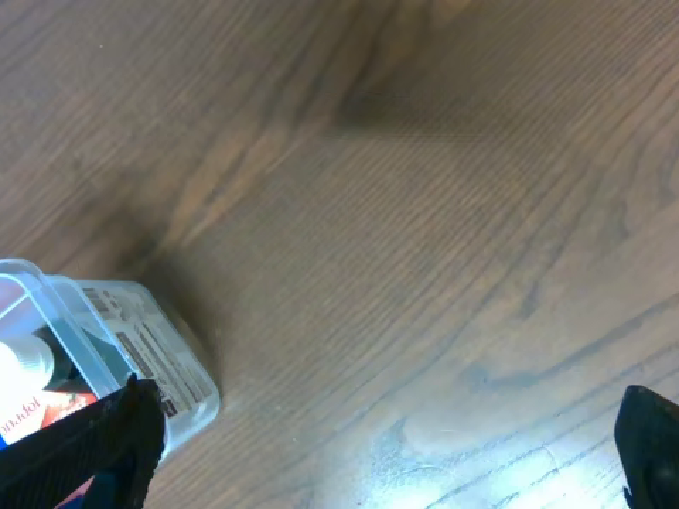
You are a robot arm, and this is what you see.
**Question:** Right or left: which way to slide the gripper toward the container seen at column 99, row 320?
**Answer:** left

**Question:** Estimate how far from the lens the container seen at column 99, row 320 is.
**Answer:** about 23.5 centimetres

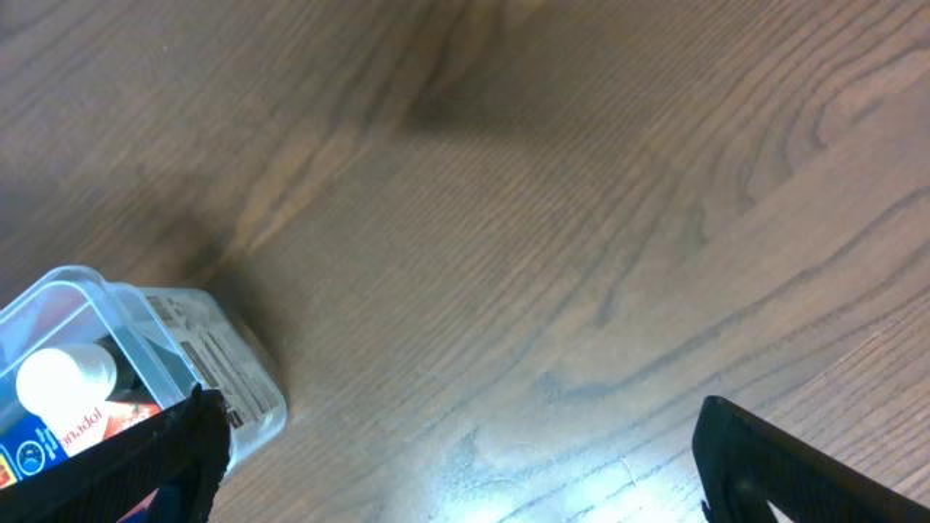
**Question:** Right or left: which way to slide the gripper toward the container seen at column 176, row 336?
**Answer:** left

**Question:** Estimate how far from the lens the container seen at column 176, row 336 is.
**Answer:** about 24.3 centimetres

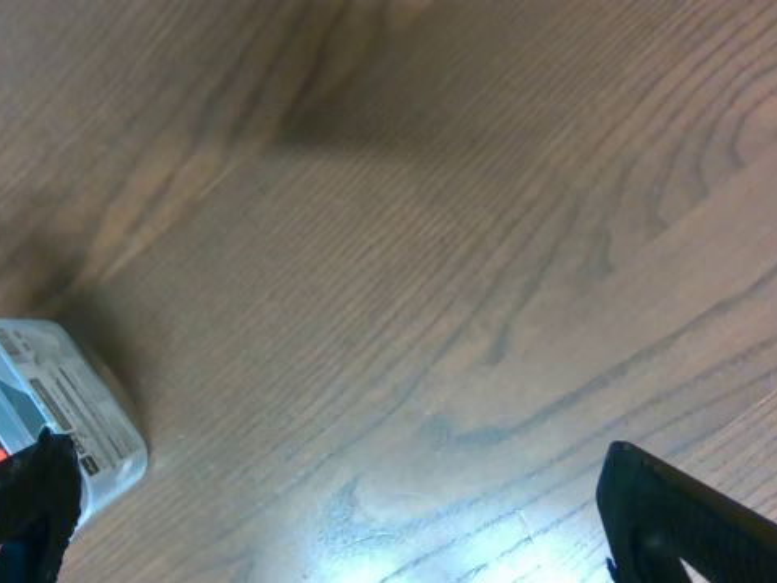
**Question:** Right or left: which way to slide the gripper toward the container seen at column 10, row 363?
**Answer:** left

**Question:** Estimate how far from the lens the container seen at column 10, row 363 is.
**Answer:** about 23.8 centimetres

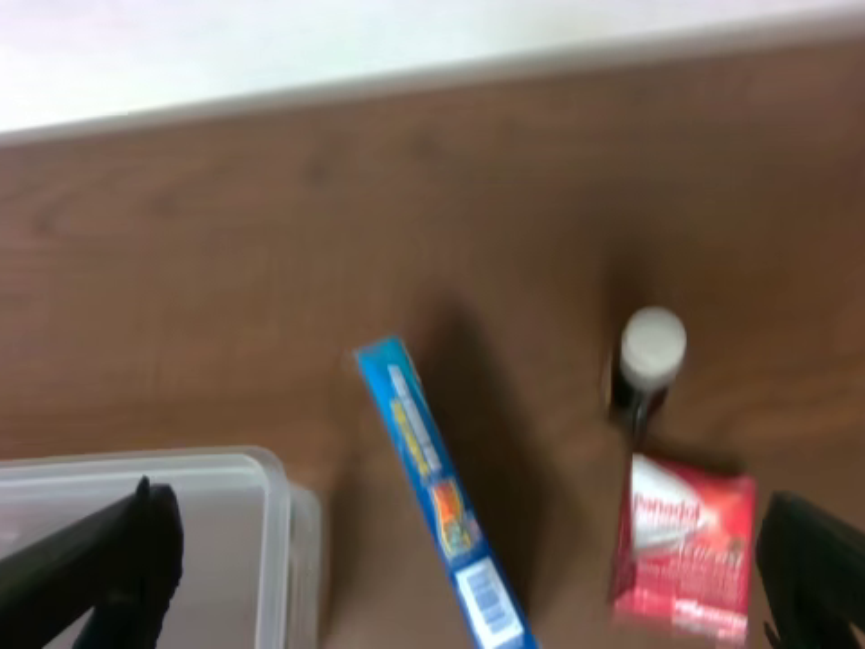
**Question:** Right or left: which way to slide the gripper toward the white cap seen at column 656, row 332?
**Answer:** right

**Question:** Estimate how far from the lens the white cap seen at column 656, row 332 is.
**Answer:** about 29.0 centimetres

